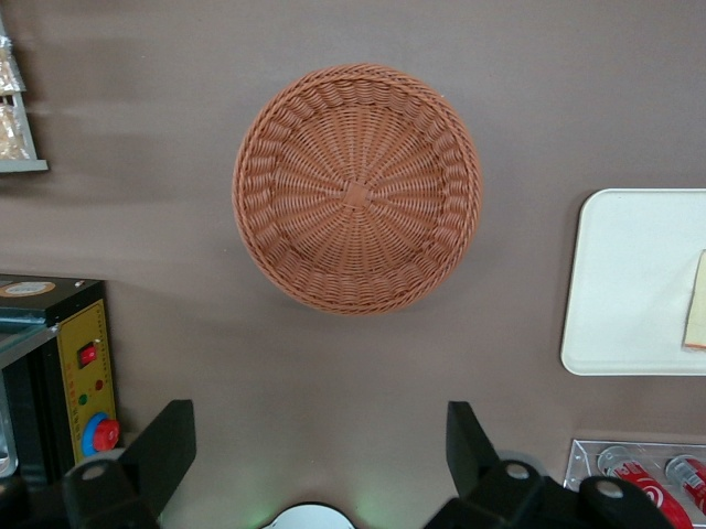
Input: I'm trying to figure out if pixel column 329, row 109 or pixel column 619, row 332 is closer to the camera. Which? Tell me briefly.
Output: I'd say pixel column 329, row 109.
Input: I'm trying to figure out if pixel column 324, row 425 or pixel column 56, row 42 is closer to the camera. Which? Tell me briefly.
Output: I'd say pixel column 56, row 42.
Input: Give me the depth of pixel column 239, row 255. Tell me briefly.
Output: It's roughly 58 cm from the lens.
